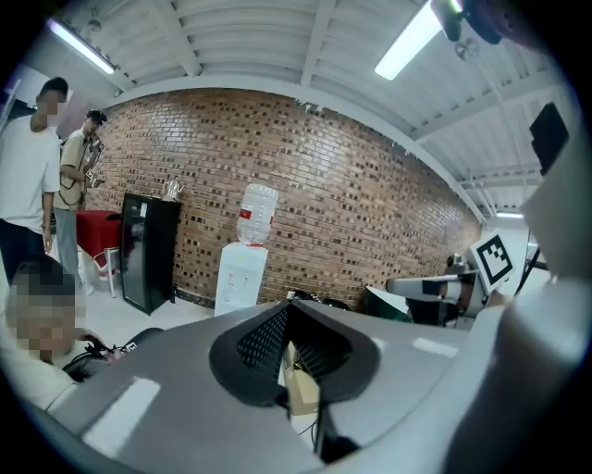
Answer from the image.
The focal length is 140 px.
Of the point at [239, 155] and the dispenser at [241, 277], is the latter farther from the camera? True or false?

false

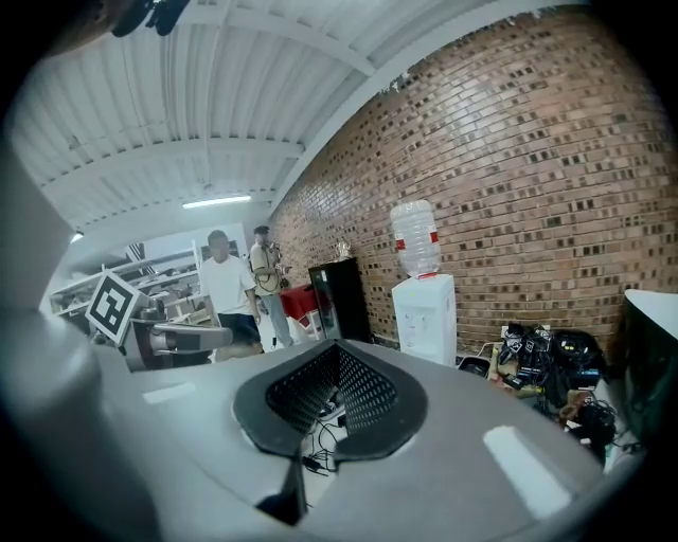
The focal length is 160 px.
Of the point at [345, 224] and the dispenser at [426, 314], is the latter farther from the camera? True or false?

false

